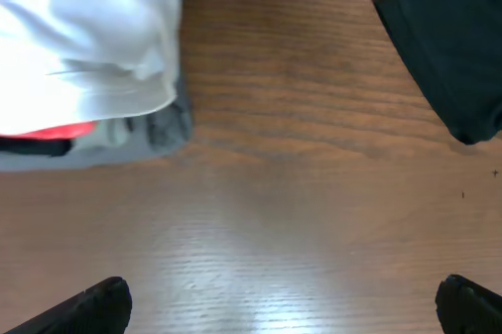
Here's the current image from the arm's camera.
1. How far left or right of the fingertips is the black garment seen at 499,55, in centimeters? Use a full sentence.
The left/right gap between the gripper fingers and the black garment seen at 499,55 measures 19.6 centimeters right.
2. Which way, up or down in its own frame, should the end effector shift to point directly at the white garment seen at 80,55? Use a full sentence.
To aim directly at the white garment seen at 80,55, the end effector must shift, in its own frame, up.
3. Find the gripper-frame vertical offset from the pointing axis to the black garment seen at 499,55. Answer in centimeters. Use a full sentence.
The up/down offset of the black garment seen at 499,55 from the tool axis, in the gripper's own frame, is 4.6 centimeters up.
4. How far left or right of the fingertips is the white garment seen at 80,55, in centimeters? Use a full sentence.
The left/right gap between the gripper fingers and the white garment seen at 80,55 measures 8.9 centimeters left.
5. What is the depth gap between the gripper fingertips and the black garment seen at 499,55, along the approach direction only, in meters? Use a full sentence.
The approach depth from the fingertips to the black garment seen at 499,55 is about 0.241 meters.
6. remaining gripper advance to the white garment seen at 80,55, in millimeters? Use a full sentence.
Counting only the direction the gripper points, the white garment seen at 80,55 is ahead of the jaw tips by 79 millimeters.
